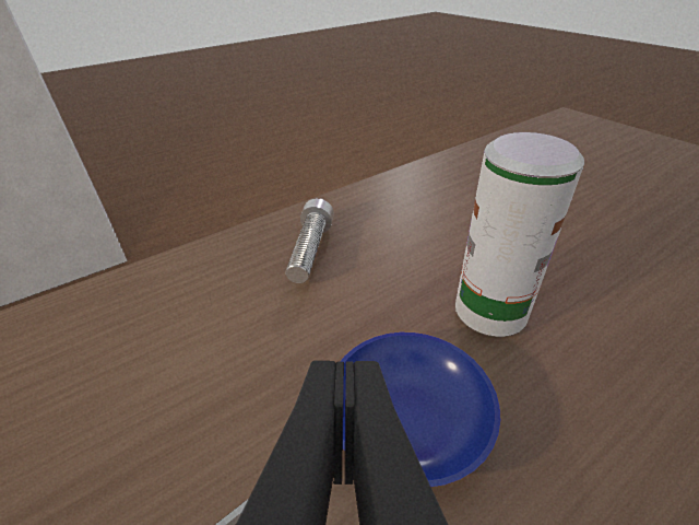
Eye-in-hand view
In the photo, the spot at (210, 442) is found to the left of the gripper.
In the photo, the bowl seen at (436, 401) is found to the right of the gripper.
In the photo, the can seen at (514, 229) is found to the right of the gripper.
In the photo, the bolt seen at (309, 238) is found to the left of the gripper.
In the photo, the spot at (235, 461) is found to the left of the gripper.
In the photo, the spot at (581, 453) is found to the right of the gripper.
